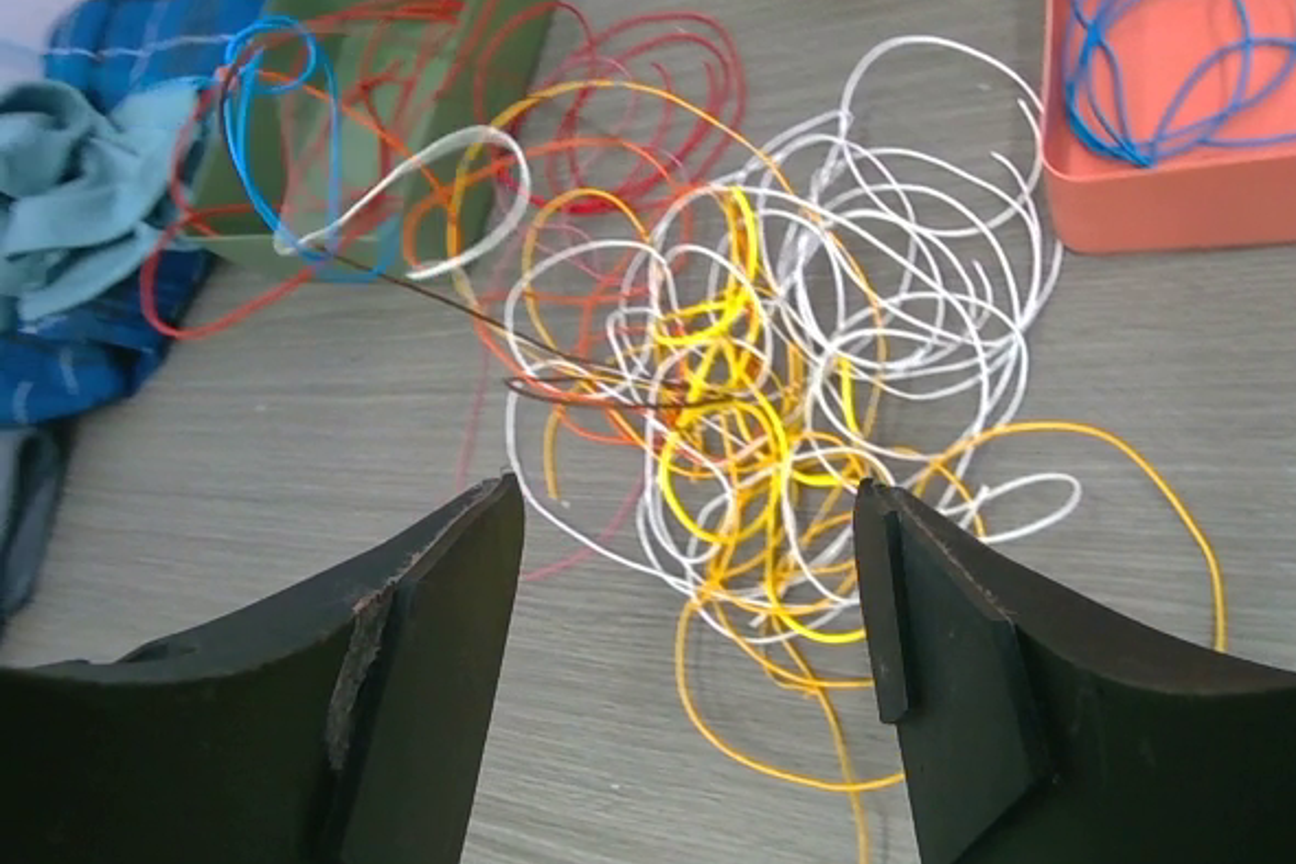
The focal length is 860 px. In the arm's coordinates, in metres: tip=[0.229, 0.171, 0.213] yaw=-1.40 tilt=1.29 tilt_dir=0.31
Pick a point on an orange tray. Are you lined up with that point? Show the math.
Orange tray: pixel (1283, 191)
Where the gripper would land if lowered straight down: (938, 634)
Error right in the picture ≈ 0.131 m
Error up in the picture ≈ 0.127 m
Picture right, in the arm's axes = (cos(yaw), sin(yaw)) = (cos(-1.40), sin(-1.40)) = (0.170, -0.985)
Picture up, in the arm's axes = (-sin(yaw), cos(yaw)) = (0.985, 0.170)
Move = error right × picture right + error up × picture up = 0.131 × (0.170, -0.985) + 0.127 × (0.985, 0.170) = (0.147, -0.107) m
Goal = tip + move = (0.229, 0.171) + (0.147, -0.107) = (0.376, 0.064) m
Length of the move = √(0.147² + (-0.107)²) = 0.182 m
Lined up (within 0.02 m)? 0.182 ≥ 0.02, so no
